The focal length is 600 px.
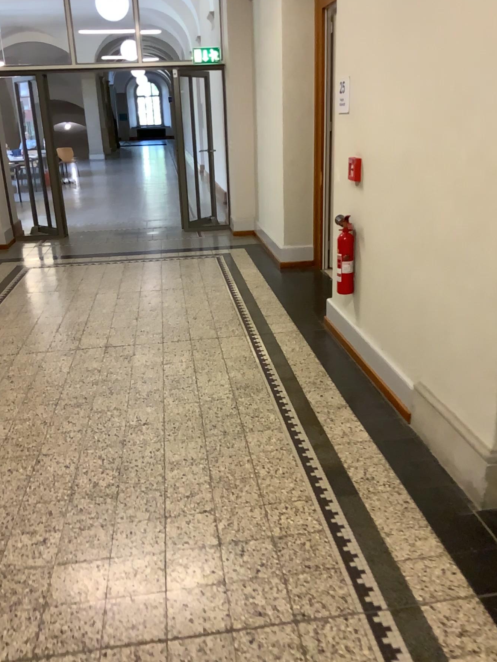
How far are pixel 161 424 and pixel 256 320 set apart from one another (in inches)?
66.5

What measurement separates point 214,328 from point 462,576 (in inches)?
109

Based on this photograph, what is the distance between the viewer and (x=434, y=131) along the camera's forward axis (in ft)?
8.44

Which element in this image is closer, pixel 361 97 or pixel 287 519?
pixel 287 519

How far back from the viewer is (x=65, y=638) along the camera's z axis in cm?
187

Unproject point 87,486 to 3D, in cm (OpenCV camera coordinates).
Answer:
(-70, 68, 264)

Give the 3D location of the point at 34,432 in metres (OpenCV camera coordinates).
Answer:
(-1.11, 0.53, 3.11)

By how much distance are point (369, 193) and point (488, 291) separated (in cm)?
142

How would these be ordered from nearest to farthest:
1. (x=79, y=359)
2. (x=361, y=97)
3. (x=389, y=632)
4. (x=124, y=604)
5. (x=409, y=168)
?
(x=389, y=632)
(x=124, y=604)
(x=409, y=168)
(x=361, y=97)
(x=79, y=359)

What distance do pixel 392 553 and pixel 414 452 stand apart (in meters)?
0.73

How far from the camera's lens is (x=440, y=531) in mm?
2272

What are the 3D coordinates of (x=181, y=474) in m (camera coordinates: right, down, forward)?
(-0.30, 0.65, 2.71)

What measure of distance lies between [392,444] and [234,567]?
1.08 metres

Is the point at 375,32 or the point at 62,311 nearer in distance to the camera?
the point at 375,32

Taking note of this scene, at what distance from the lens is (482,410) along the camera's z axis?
235cm

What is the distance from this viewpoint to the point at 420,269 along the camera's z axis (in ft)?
9.37

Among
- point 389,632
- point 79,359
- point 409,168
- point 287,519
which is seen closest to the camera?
point 389,632

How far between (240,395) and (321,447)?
719 mm

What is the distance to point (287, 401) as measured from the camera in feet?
11.1

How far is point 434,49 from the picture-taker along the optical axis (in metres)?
2.48

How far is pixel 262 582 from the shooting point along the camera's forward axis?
2076 millimetres

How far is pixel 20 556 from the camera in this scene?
87.8 inches

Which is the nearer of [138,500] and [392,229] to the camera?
[138,500]
